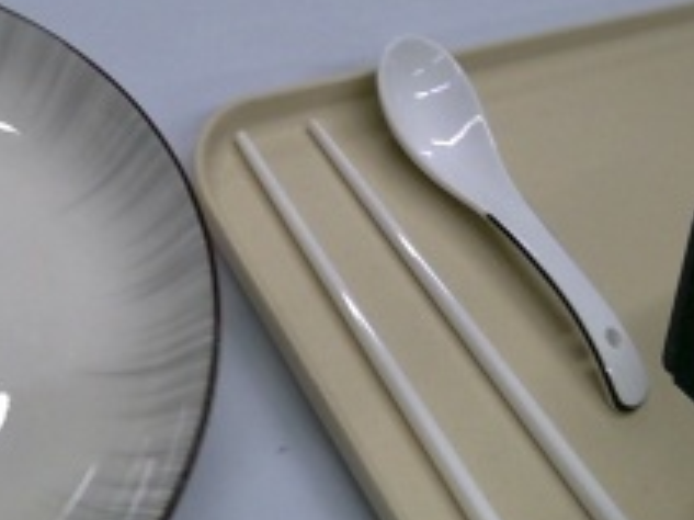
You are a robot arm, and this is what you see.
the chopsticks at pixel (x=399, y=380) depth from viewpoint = 194 mm
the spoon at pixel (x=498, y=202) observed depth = 239 mm
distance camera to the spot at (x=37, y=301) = 163 mm
